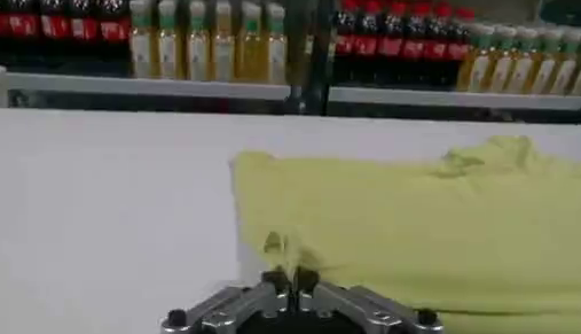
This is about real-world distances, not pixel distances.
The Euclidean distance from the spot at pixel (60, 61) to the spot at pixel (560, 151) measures 1.09 m.
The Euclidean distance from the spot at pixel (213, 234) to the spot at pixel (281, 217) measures 0.06 m.
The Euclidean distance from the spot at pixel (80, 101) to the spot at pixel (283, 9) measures 0.68 m.
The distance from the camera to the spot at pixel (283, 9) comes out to 1.04 m.
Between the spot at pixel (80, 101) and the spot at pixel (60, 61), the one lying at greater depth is the spot at pixel (80, 101).
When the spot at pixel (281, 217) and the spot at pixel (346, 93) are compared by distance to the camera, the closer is the spot at pixel (281, 217).
